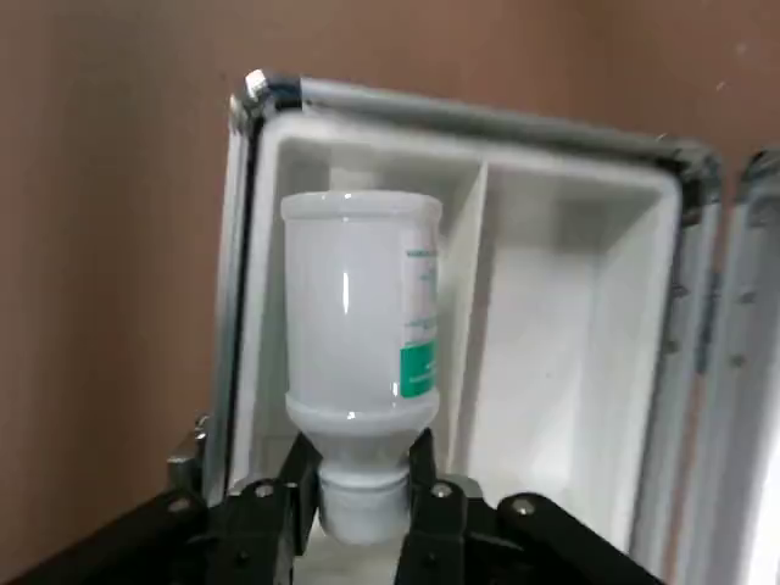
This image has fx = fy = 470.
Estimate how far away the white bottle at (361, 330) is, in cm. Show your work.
Real size ~ 9.8 cm
Edge pixels: (361, 190), (361, 542)
Apparent size = 542 - 190 = 352 px
Distance = focal length * real size / apparent size = 470 * 9.8 / 352 = 13.1 cm
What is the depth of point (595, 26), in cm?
26.7
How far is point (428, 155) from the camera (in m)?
0.145
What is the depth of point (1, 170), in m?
0.234
